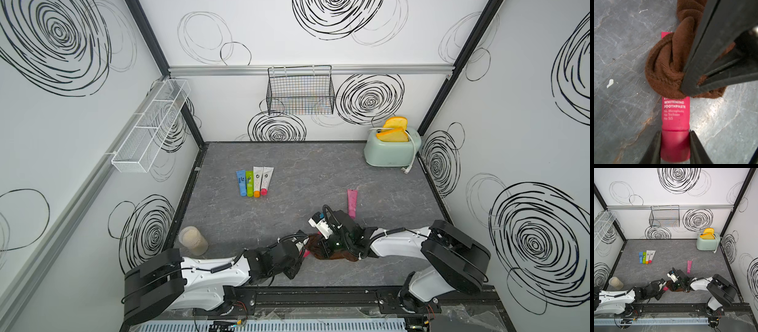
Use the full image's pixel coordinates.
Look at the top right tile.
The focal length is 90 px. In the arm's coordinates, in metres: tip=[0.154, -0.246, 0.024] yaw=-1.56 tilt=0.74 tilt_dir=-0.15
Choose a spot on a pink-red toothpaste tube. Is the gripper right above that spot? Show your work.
Pink-red toothpaste tube: at (675, 113)
Spot straight below the gripper: (672, 130)
Error right in the image ~ -0.001 m
Error up in the image ~ 0.021 m
Image right, in the arm's axes = (cos(yaw), sin(yaw)) = (cos(-1.56), sin(-1.56)) = (0.011, -1.000)
Image up, in the arm's axes = (-sin(yaw), cos(yaw)) = (1.000, 0.011)
Move = error right * image right + error up * image up = -0.001 * (0.011, -1.000) + 0.021 * (1.000, 0.011) = (0.021, 0.001) m
Goal = tip + move = (0.154, -0.246) + (0.021, 0.001) = (0.175, -0.245) m
Distance to move = sqrt(0.021**2 + 0.001**2) = 0.021 m
Lined up (within 0.02 m)? 0.021 >= 0.02, so no
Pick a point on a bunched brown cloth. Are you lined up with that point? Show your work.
Bunched brown cloth: at (665, 68)
Spot straight below the gripper: (672, 130)
Error right in the image ~ -0.012 m
Error up in the image ~ 0.059 m
Image right, in the arm's axes = (cos(yaw), sin(yaw)) = (cos(-1.56), sin(-1.56)) = (0.011, -1.000)
Image up, in the arm's axes = (-sin(yaw), cos(yaw)) = (1.000, 0.011)
Move = error right * image right + error up * image up = -0.012 * (0.011, -1.000) + 0.059 * (1.000, 0.011) = (0.059, 0.013) m
Goal = tip + move = (0.154, -0.246) + (0.059, 0.013) = (0.213, -0.233) m
Distance to move = sqrt(0.059**2 + 0.013**2) = 0.060 m
Lined up (within 0.02 m)? 0.060 >= 0.02, so no
